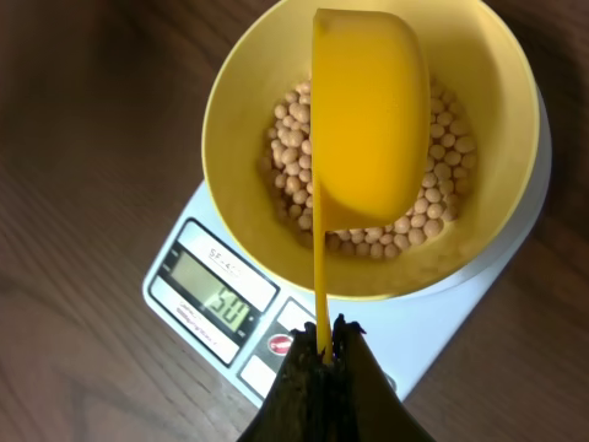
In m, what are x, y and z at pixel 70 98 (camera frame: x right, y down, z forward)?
(-0.159, -0.087, 0.291)

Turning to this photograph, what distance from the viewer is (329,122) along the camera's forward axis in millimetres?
100

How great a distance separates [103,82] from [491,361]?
29.8 cm

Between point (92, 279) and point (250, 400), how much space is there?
5.23 inches

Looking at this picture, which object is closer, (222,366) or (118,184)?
(222,366)

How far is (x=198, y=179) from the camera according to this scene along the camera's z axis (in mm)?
253

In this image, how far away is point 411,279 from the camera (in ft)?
0.45

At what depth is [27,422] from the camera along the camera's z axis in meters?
0.28

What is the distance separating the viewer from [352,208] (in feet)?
0.34

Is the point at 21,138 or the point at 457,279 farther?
the point at 21,138

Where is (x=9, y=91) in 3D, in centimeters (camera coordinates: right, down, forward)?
(-21.5, -9.8, 30.9)

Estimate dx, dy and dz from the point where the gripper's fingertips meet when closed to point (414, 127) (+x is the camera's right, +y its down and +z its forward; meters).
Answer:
(0.026, -0.059, 0.008)

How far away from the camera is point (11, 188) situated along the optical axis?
11.82 inches

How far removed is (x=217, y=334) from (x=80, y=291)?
11.4 centimetres

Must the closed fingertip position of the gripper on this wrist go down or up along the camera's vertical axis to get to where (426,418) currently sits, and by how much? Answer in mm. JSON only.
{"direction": "down", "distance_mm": 67}

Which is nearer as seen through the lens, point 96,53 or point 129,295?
point 129,295

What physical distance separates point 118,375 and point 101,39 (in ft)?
0.75

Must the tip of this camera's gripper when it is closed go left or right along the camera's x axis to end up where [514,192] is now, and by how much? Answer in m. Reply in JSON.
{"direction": "right", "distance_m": 0.065}

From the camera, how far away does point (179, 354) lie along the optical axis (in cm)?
24.6

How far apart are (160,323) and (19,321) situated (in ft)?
0.37

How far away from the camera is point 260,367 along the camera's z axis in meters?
0.21

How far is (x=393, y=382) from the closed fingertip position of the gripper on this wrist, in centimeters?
11.0

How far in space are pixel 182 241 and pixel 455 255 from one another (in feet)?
0.50

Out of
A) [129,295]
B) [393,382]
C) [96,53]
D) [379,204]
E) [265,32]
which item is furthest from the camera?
[96,53]

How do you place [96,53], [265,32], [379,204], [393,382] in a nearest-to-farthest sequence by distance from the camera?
[379,204]
[265,32]
[393,382]
[96,53]

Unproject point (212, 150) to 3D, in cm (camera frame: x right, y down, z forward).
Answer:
(-3.2, -2.8, 15.9)

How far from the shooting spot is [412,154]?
10.3 centimetres
